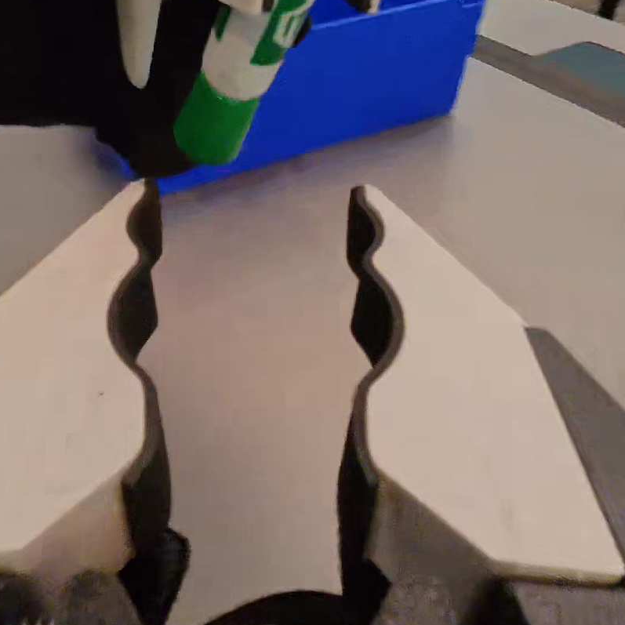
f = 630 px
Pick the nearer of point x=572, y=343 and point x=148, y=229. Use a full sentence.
Comparing point x=572, y=343 with point x=148, y=229, the nearer to the camera is point x=148, y=229.
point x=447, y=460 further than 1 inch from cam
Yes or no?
yes
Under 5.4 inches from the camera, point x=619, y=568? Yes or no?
yes
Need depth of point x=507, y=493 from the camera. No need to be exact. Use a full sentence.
Looking through the camera, point x=507, y=493 is about 3 inches away.
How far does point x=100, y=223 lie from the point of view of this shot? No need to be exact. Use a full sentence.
The estimated depth of point x=100, y=223 from the camera is 4 inches.
